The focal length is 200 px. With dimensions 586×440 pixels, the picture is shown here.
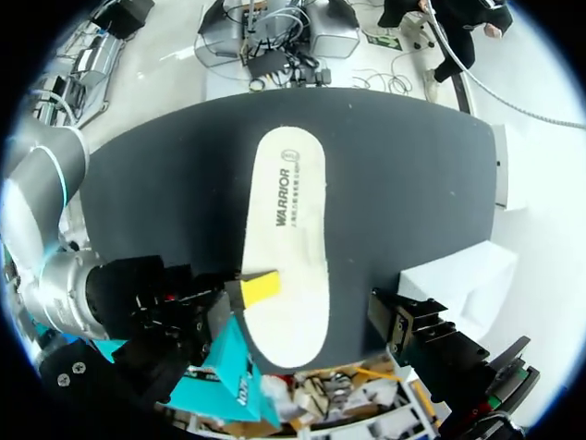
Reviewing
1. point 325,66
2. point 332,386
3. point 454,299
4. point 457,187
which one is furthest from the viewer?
point 332,386

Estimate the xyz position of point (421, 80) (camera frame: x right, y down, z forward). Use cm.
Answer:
(95.5, -105.9, 94.2)

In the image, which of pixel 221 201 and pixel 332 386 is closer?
pixel 221 201

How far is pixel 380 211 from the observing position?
33.5 cm

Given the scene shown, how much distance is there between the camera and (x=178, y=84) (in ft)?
2.690

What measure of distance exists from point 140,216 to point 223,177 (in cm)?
20.1

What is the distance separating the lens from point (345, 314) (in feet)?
1.279

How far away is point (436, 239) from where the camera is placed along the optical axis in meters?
0.361

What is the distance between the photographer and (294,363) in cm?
16.7

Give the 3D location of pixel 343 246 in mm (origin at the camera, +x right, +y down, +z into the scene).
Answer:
(92, 48, 347)

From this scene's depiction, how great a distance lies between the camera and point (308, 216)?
0.173 m

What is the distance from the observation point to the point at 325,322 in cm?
17.7

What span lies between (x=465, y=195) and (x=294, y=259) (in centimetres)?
46.9

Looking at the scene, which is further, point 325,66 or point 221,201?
point 325,66

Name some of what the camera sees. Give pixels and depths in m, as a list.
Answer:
- insole (285, 228): 0.169 m

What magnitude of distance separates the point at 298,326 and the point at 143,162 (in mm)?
379

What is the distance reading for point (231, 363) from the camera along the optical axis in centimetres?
27.9

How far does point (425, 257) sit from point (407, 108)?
32.7 cm
